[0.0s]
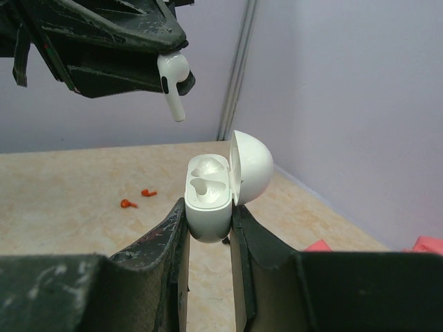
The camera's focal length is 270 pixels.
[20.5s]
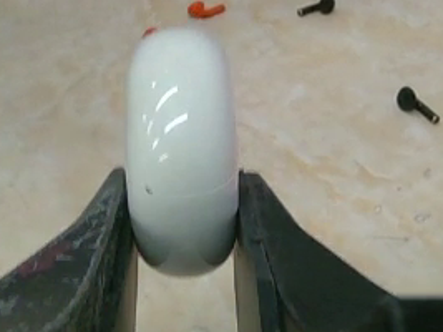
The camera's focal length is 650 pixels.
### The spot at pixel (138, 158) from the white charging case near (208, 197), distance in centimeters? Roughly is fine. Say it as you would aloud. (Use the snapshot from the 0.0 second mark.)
Sixty-two centimetres

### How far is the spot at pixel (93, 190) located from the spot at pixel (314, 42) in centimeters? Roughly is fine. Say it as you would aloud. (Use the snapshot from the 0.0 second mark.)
Sixty-three centimetres

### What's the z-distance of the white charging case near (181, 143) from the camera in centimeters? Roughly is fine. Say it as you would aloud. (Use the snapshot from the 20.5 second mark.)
Eleven centimetres

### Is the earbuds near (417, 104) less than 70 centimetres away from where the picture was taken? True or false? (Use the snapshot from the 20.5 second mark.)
True

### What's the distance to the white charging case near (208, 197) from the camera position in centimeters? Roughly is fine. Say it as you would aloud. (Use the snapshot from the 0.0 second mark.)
Twelve centimetres

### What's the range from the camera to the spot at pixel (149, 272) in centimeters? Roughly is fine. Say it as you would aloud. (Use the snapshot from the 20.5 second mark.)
Thirty-six centimetres

